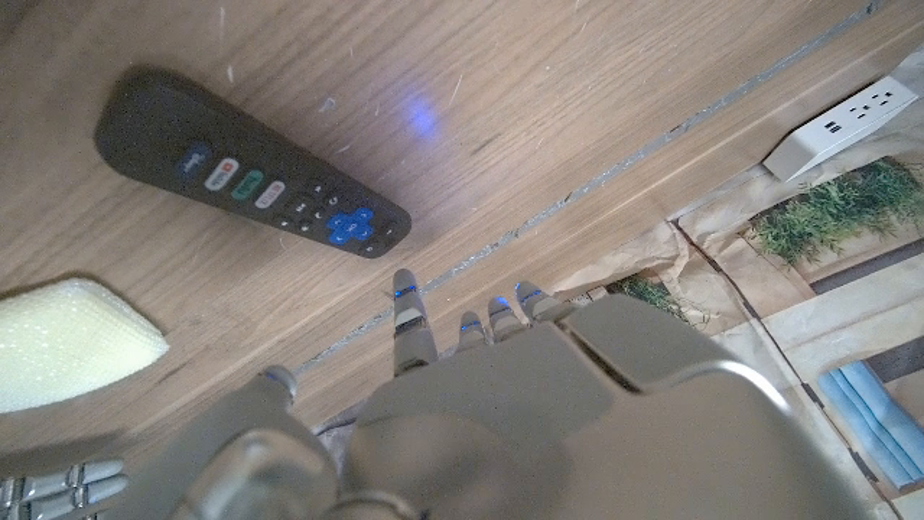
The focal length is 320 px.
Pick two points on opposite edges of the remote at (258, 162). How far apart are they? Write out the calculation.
True size ≈ 3.8 cm
Endpoints: (240, 213), (271, 129)
Apparent size = √((271 − 240)² + (213 − 129)²) = 90 px
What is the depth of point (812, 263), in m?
0.447
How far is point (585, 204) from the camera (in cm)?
34.5
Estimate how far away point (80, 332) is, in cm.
15.6
